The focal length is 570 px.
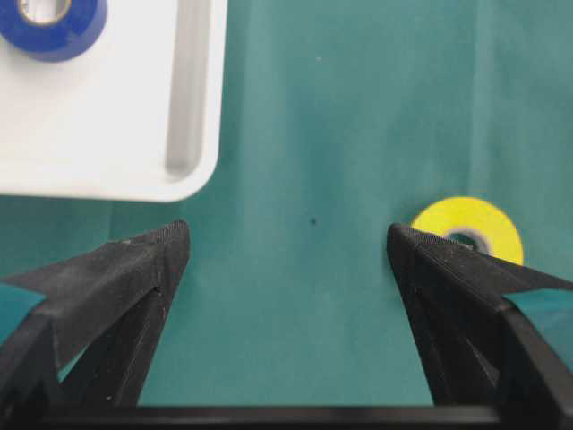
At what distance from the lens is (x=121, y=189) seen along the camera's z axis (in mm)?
351

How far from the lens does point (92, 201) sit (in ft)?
1.285

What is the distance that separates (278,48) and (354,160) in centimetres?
9.6

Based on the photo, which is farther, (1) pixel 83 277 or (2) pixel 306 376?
(2) pixel 306 376

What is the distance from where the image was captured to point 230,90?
39.9 cm

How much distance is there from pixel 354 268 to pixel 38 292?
299 millimetres

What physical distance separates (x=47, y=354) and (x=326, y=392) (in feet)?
1.020

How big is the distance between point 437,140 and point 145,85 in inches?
8.14

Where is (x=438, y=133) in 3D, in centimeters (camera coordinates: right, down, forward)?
(11.1, -5.4, 39.3)

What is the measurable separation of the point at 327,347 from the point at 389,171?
0.414ft

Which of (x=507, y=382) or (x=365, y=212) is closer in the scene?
(x=507, y=382)

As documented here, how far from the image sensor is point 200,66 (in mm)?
377

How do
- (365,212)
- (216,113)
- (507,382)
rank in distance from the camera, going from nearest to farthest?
(507,382) < (216,113) < (365,212)

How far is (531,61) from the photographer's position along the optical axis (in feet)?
1.302

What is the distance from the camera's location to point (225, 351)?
0.380 m

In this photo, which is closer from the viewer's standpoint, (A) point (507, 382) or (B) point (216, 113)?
(A) point (507, 382)

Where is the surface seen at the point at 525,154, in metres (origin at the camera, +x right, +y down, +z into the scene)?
(0.171, -0.039, 0.391)

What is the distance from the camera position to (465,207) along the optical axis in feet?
1.215

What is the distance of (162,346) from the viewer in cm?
38.1

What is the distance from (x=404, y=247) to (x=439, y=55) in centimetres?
28.9

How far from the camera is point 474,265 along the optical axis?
0.390ft

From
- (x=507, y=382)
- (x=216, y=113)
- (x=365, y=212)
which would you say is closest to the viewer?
(x=507, y=382)

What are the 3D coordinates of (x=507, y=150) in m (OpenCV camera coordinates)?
(0.158, -0.041, 0.391)
